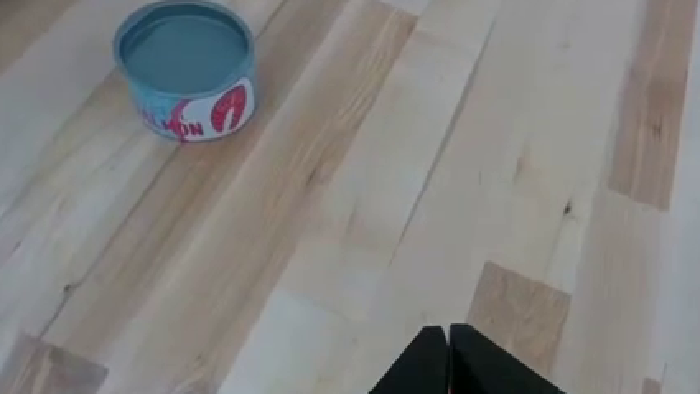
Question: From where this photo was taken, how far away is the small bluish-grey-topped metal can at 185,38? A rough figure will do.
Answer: The depth is 26 centimetres.

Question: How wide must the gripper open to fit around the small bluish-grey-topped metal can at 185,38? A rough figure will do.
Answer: Around 6 centimetres, I'd say.

